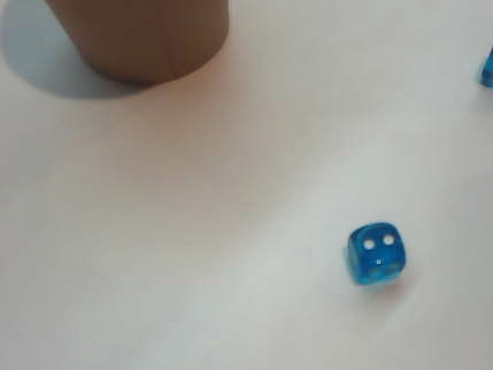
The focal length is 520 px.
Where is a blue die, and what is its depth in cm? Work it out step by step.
Location: (376, 252)
Edges: (368, 224), (382, 283)
Size in pixels = sqrt((382 - 368)**2 + (283 - 224)**2) = 61 px
Physical size ~ 1.5 cm
Distance from the camera = focal length * physical size / size in pixels = 520 * 1.5 / 61 = 12.8 cm
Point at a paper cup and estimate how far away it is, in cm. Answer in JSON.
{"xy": [138, 15], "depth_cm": 13.9}
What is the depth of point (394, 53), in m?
0.17
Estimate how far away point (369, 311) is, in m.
0.13
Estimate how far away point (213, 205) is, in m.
0.14
